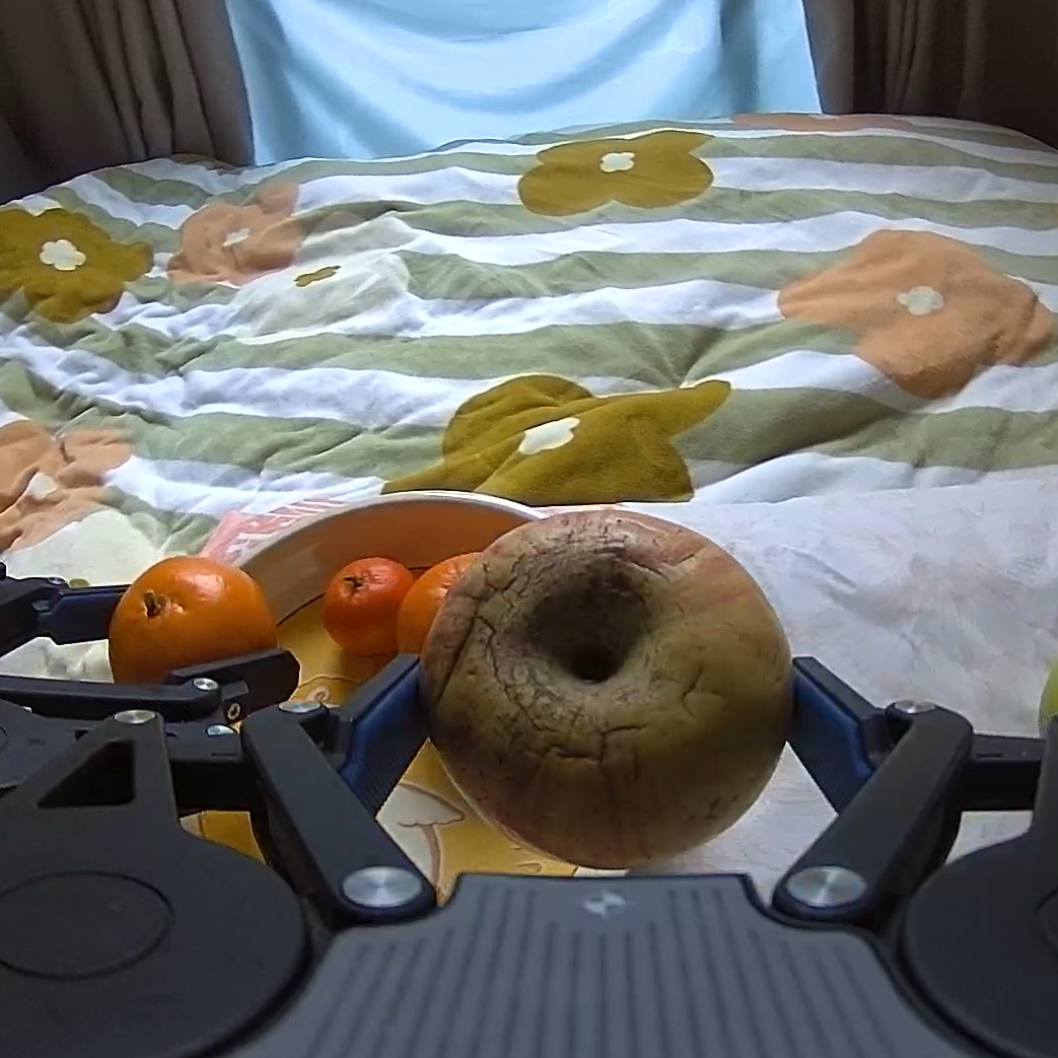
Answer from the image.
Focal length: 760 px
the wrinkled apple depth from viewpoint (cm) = 11.3
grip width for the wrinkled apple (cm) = 6.1
